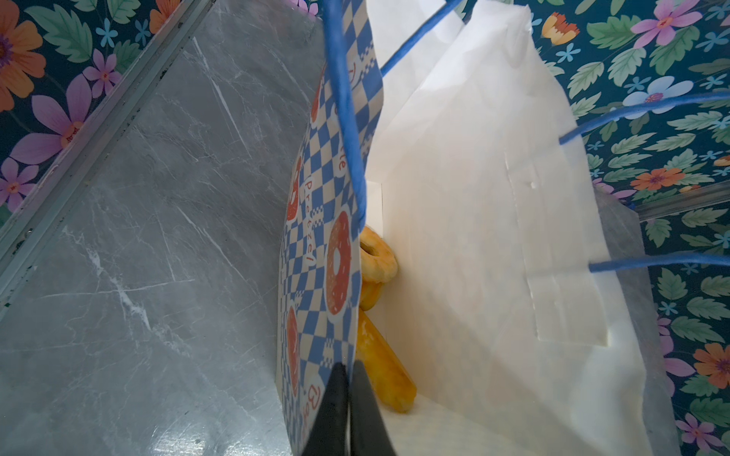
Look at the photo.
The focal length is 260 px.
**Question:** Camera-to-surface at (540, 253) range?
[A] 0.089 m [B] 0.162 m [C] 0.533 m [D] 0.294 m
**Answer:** [B]

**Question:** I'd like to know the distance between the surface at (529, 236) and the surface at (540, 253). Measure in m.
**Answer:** 0.012 m.

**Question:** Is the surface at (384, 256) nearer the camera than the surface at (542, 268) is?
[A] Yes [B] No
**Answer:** [B]

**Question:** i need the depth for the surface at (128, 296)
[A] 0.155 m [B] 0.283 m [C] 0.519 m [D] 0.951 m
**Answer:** [B]

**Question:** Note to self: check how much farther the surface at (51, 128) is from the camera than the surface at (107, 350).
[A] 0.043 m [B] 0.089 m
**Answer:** [A]

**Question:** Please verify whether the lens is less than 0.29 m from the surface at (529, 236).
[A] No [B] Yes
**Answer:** [B]

